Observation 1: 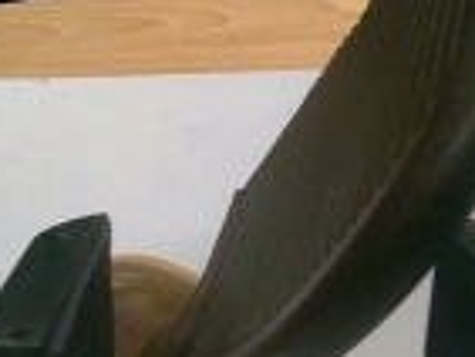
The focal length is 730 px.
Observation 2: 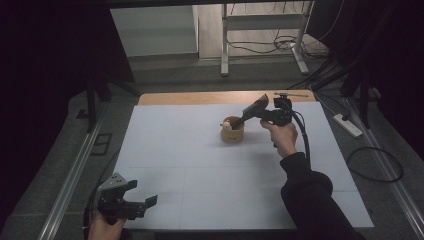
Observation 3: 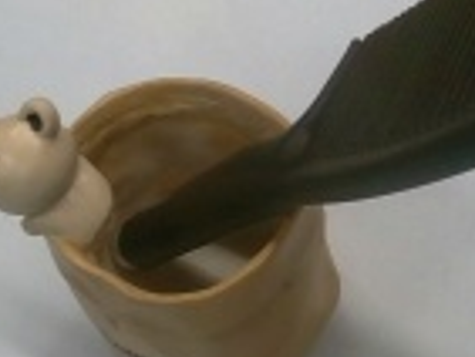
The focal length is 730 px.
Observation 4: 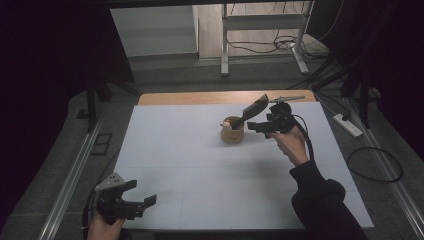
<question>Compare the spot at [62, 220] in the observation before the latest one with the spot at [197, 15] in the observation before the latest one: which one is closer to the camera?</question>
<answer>Of the spot at [62, 220] in the observation before the latest one and the spot at [197, 15] in the observation before the latest one, the lower depth value goes to the spot at [62, 220] in the observation before the latest one.</answer>
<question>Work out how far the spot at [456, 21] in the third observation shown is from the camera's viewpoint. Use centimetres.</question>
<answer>The depth at the spot at [456, 21] in the third observation shown is 12.8 cm.</answer>
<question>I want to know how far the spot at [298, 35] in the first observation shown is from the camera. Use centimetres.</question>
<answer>The camera sees the spot at [298, 35] in the first observation shown at a depth of 37.9 cm.</answer>
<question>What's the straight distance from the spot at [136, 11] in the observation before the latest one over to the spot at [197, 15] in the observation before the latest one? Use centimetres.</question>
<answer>The 3D distance between the spot at [136, 11] in the observation before the latest one and the spot at [197, 15] in the observation before the latest one comes to 3.2 cm.</answer>
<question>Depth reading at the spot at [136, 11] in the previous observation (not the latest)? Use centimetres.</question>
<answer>Along the camera's viewing axis, the spot at [136, 11] in the previous observation (not the latest) is 36.1 cm out.</answer>
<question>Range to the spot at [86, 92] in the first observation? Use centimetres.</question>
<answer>From the lens, the spot at [86, 92] in the first observation is about 39.7 cm away.</answer>
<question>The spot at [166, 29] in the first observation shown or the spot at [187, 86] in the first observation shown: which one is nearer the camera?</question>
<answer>Between the spot at [187, 86] in the first observation shown and the spot at [166, 29] in the first observation shown, the nearer to the camera turns out to be the spot at [187, 86] in the first observation shown.</answer>
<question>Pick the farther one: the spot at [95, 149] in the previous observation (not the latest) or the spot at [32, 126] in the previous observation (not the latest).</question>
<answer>Between the spot at [95, 149] in the previous observation (not the latest) and the spot at [32, 126] in the previous observation (not the latest), the one lying at greater depth is the spot at [95, 149] in the previous observation (not the latest).</answer>
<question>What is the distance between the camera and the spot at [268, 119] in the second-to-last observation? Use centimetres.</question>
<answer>The depth at the spot at [268, 119] in the second-to-last observation is 19.7 cm.</answer>
